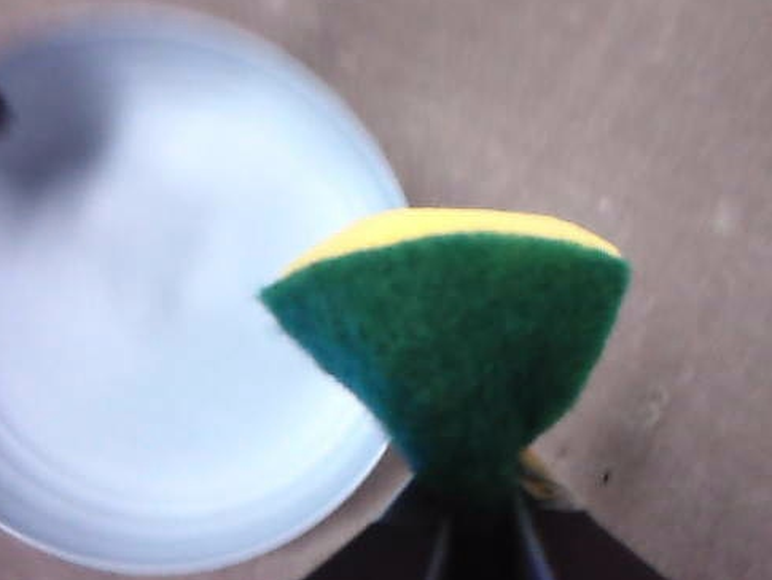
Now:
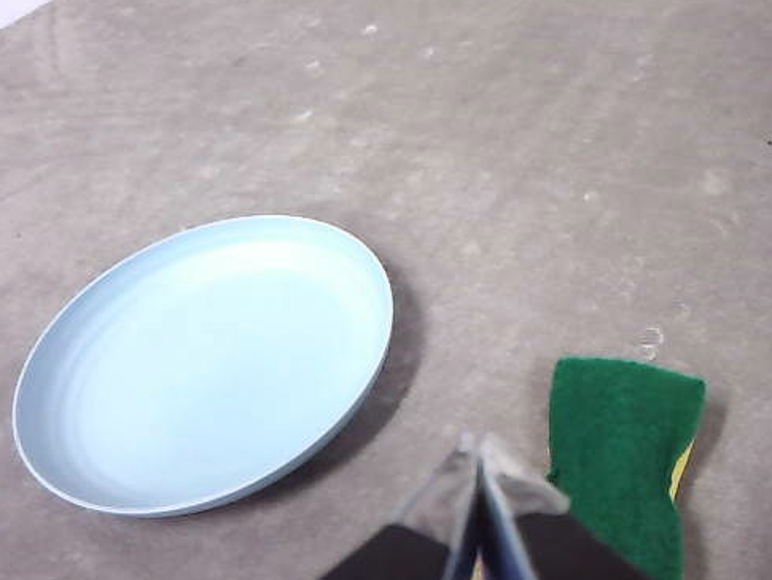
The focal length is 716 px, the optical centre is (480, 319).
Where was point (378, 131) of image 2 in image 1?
[370, 55]
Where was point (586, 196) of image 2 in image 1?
[600, 206]
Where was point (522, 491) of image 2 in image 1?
on the gripper
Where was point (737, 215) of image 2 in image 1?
[744, 264]
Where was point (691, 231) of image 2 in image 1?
[700, 274]
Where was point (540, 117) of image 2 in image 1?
[555, 85]
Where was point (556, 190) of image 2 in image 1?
[569, 190]
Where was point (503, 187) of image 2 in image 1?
[514, 172]
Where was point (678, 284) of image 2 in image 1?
[686, 335]
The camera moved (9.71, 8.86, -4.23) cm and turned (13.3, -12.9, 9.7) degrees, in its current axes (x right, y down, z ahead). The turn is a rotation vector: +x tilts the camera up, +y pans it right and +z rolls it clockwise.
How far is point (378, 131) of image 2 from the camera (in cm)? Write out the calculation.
Match in image 1: (370, 55)
Lens distortion: small
Without the rotation = (370, 55) rotated by (-13.3, 12.9, -9.7) degrees = (507, 241)
Parallax in x = 507 - 378 = 129 px
Pixels from centre = 507 - 480 = 27 px
Depth = (focal length * move right - pixels from centre * move ahead) / parallax = (716 * 9.71 - 27 * (-4.23)) / 129 = (6952.36 - (-114.21)) / 129 = 7066.57 / 129 = 54.8 cm
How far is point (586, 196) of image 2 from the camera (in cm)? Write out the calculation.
Match in image 1: (600, 206)
Lens distortion: small
Without the rotation = (600, 206) rotated by (-13.3, 12.9, -9.7) degrees = (764, 338)
Parallax in x = 764 - 586 = 178 px
Pixels from centre = 764 - 480 = 284 px
Depth = (focal length * move right - pixels from centre * move ahead) / parallax = (716 * 9.71 - 284 * (-4.23)) / 178 = (6952.36 - (-1201.32)) / 178 = 8153.68 / 178 = 45.8 cm
